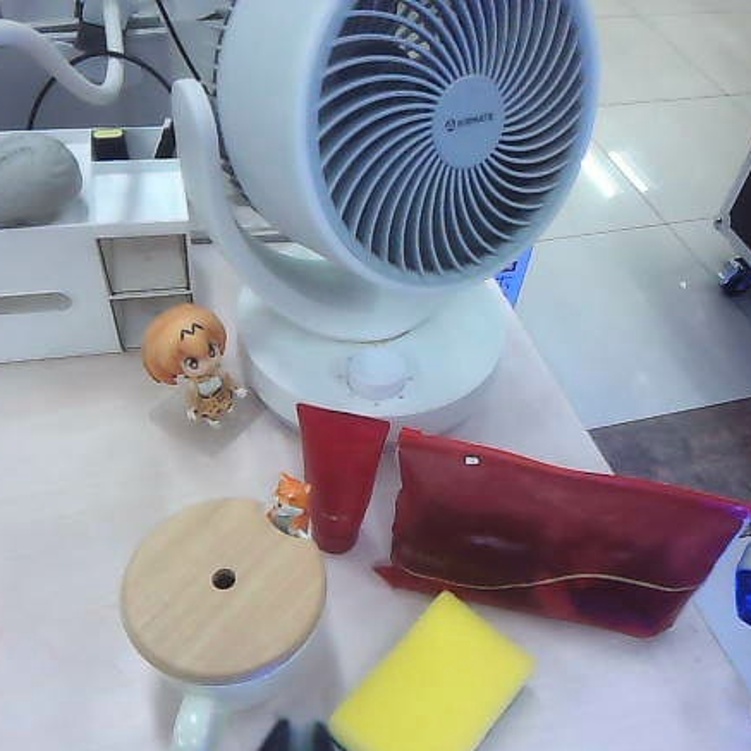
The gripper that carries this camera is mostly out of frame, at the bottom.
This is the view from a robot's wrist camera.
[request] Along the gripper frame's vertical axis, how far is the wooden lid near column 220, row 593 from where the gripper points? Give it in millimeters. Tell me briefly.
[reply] Go 194 mm down.
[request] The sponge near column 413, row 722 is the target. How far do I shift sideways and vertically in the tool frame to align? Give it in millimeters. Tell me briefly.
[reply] Shift 27 mm to the right and 266 mm down.
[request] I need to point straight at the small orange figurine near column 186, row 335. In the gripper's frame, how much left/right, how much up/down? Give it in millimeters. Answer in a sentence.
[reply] The gripper should go 116 mm to the left and 119 mm down.
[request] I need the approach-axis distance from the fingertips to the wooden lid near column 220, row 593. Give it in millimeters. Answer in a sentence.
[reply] The wooden lid near column 220, row 593 lies ahead of the gripper tips, along the gripper axis, by 240 mm.
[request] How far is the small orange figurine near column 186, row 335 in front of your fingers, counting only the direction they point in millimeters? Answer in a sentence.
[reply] The gripper's remaining advance to be level with the small orange figurine near column 186, row 335 is 397 mm.
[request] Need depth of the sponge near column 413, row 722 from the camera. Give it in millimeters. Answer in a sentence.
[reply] Seen from the camera, the sponge near column 413, row 722 lies at a depth of 416 mm.
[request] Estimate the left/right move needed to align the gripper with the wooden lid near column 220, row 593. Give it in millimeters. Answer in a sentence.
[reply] In the left-right direction, the wooden lid near column 220, row 593 is displaced from the claw by 72 mm to the left.
